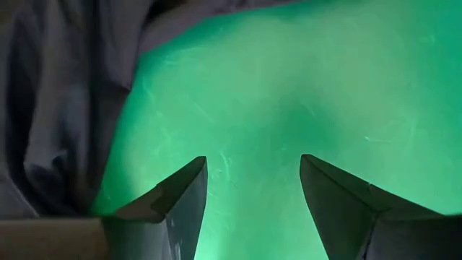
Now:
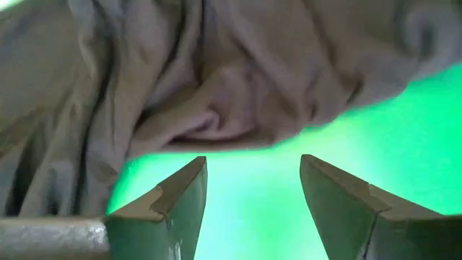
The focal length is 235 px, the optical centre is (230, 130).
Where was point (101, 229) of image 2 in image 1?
on the gripper
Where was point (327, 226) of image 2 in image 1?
on the gripper
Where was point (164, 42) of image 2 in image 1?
out of view
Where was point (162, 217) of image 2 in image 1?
on the gripper
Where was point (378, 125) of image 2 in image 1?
out of view
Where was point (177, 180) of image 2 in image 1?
on the gripper
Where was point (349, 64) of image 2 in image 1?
out of view
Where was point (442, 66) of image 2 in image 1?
out of view
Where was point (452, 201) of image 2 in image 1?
out of view
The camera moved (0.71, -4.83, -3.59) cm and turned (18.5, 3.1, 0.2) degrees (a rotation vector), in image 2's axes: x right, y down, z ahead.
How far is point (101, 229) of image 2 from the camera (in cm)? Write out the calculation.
Same point in image 1: it moves with the camera, so can't triangulate
Estimated depth ≈ 3.4 cm
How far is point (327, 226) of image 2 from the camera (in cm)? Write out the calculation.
Same point in image 1: it moves with the camera, so can't triangulate
Estimated depth ≈ 8.2 cm
